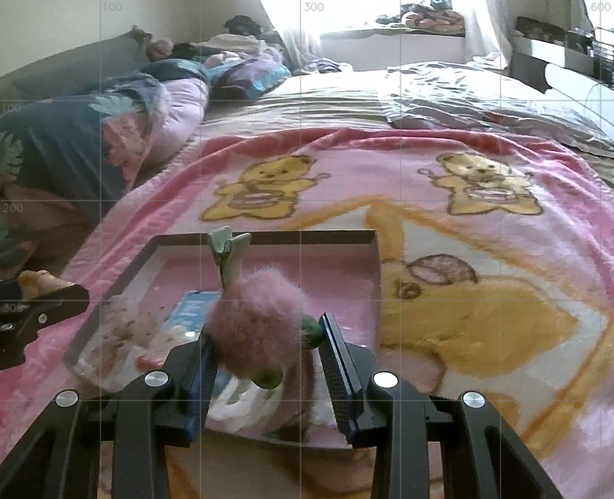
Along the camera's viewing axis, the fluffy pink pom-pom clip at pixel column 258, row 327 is 9.9 centimetres out.
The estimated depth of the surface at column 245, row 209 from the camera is 47.4 centimetres.
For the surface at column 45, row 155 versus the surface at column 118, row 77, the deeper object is the surface at column 118, row 77.
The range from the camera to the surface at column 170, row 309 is 32.7 centimetres.
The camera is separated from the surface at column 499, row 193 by 40.4 centimetres.
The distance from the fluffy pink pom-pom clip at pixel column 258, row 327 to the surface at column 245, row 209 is 39.5 centimetres.
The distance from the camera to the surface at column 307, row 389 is 21.3 centimetres.
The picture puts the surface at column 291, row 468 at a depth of 18.4 centimetres.
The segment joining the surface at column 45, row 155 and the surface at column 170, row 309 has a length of 37.4 centimetres.
